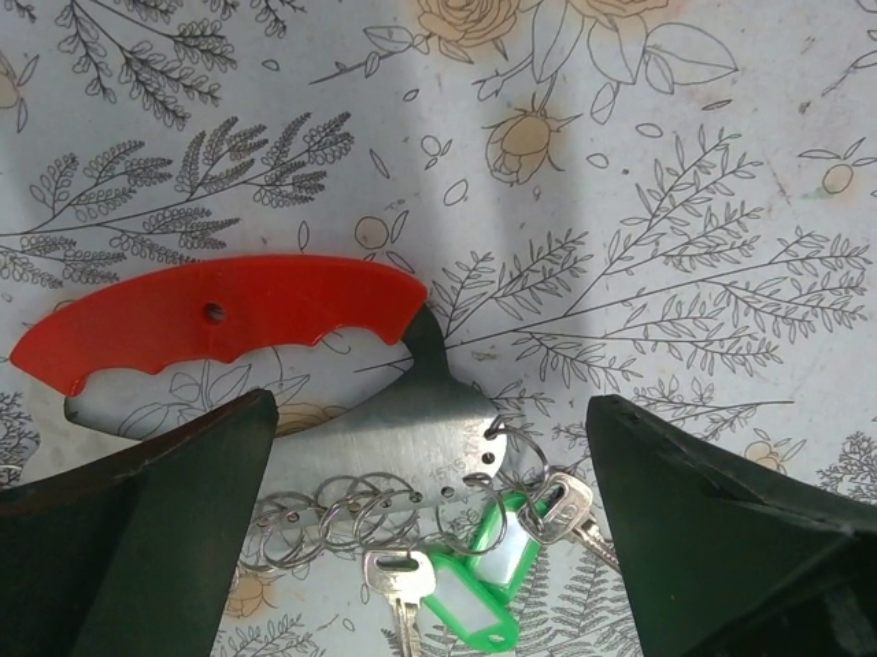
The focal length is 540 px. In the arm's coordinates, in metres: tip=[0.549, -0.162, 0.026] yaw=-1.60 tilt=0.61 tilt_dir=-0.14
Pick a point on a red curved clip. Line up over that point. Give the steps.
Red curved clip: at (233, 307)
Spot straight below the gripper: (426, 387)
Error right in the image ≈ -0.054 m
Error up in the image ≈ 0.025 m
Image right, in the arm's axes = (cos(yaw), sin(yaw)) = (cos(-1.60), sin(-1.60)) = (-0.029, -1.000)
Image up, in the arm's axes = (-sin(yaw), cos(yaw)) = (1.000, -0.029)
Move = error right × image right + error up × image up = -0.054 × (-0.029, -1.000) + 0.025 × (1.000, -0.029) = (0.027, 0.053) m
Goal = tip + move = (0.549, -0.162) + (0.027, 0.053) = (0.576, -0.109) m
Length of the move = √(0.027² + 0.053²) = 0.059 m
Lined up before the move (within 0.02 m)? 0.059 ≥ 0.02, so no
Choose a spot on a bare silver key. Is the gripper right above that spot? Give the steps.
Bare silver key: at (400, 575)
Spot straight below the gripper: (426, 387)
Error right in the image ≈ -0.009 m
Error up in the image ≈ -0.070 m
Image right, in the arm's axes = (cos(yaw), sin(yaw)) = (cos(-1.60), sin(-1.60)) = (-0.029, -1.000)
Image up, in the arm's axes = (-sin(yaw), cos(yaw)) = (1.000, -0.029)
Move = error right × image right + error up × image up = -0.009 × (-0.029, -1.000) + (-0.070) × (1.000, -0.029) = (-0.070, 0.011) m
Goal = tip + move = (0.549, -0.162) + (-0.070, 0.011) = (0.479, -0.151) m
Length of the move = √((-0.070)² + 0.011²) = 0.071 m
Lined up (within 0.02 m)? 0.071 ≥ 0.02, so no
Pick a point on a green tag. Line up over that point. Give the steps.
Green tag: at (463, 605)
Spot straight below the gripper: (426, 387)
Error right in the image ≈ 0.012 m
Error up in the image ≈ -0.082 m
Image right, in the arm's axes = (cos(yaw), sin(yaw)) = (cos(-1.60), sin(-1.60)) = (-0.029, -1.000)
Image up, in the arm's axes = (-sin(yaw), cos(yaw)) = (1.000, -0.029)
Move = error right × image right + error up × image up = 0.012 × (-0.029, -1.000) + (-0.082) × (1.000, -0.029) = (-0.082, -0.010) m
Goal = tip + move = (0.549, -0.162) + (-0.082, -0.010) = (0.467, -0.172) m
Length of the move = √((-0.082)² + (-0.010)²) = 0.083 m
Lined up before the move (within 0.02 m)? 0.083 ≥ 0.02, so no
